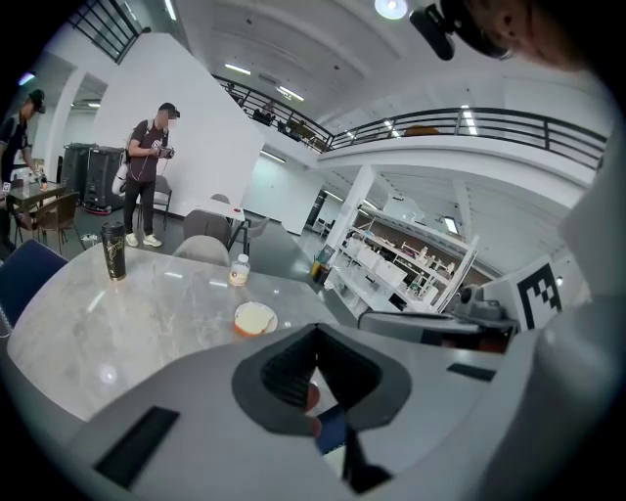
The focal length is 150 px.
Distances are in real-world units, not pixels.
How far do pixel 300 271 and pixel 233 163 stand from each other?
2.43 m

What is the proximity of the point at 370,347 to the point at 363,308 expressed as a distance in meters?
2.52

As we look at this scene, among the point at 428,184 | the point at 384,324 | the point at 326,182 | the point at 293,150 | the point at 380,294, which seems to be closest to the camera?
the point at 384,324

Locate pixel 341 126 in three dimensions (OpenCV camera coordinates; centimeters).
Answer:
(106.2, -495.3, 486.5)

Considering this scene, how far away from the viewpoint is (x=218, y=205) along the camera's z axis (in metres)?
1.65

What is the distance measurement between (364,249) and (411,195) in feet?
7.99

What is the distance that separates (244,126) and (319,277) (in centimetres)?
311.5

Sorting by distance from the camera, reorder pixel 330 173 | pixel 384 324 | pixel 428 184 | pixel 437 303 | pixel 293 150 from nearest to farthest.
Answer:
pixel 384 324 < pixel 437 303 < pixel 428 184 < pixel 293 150 < pixel 330 173

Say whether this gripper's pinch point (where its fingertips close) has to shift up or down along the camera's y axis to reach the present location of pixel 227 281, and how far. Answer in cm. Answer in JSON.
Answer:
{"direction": "down", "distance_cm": 8.6}

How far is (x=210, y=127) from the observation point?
181.6cm

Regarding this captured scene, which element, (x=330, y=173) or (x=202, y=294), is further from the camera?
(x=330, y=173)

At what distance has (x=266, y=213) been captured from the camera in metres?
5.33

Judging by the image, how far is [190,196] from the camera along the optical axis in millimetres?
2105

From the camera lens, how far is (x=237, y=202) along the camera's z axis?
8.567 feet

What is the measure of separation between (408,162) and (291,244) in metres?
3.43

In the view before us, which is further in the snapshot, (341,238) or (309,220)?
(309,220)

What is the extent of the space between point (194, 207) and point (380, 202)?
16.315 feet

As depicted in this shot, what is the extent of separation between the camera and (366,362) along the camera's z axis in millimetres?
60

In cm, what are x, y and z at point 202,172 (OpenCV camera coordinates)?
(-200.0, -137.8, 207.7)

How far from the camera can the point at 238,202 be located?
103.21 inches

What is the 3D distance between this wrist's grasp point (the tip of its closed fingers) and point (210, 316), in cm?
48.1

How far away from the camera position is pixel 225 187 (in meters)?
2.39

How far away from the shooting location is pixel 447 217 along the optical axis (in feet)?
7.49

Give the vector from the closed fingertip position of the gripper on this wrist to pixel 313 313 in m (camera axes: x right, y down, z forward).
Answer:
(-0.017, 0.245, 0.548)

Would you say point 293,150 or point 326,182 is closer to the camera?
point 293,150

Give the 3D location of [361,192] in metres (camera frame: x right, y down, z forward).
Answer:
(0.850, -1.067, 2.559)

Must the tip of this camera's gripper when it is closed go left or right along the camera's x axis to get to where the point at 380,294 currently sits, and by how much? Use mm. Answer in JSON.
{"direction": "right", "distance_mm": 964}
